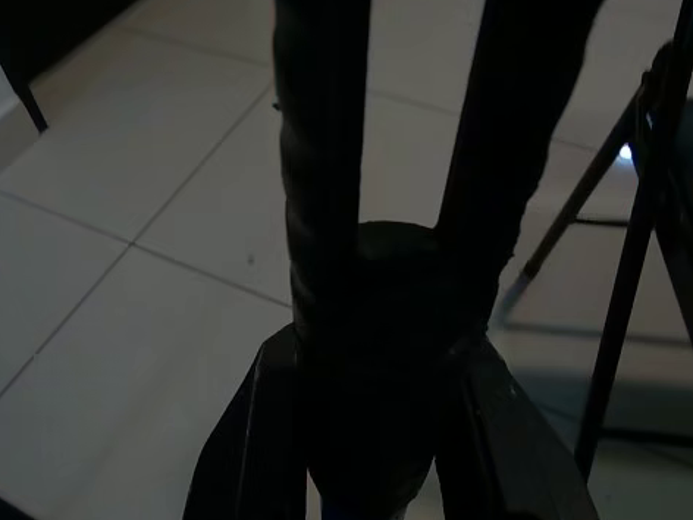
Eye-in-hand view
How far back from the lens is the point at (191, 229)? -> 101.8 centimeters.
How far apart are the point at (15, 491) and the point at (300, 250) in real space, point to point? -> 88.2 centimeters.
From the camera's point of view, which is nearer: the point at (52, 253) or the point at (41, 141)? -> The point at (52, 253).
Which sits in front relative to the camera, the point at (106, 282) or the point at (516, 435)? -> The point at (516, 435).
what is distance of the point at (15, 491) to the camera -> 77.3 centimeters.
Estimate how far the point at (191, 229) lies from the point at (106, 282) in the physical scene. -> 16.4 centimeters.
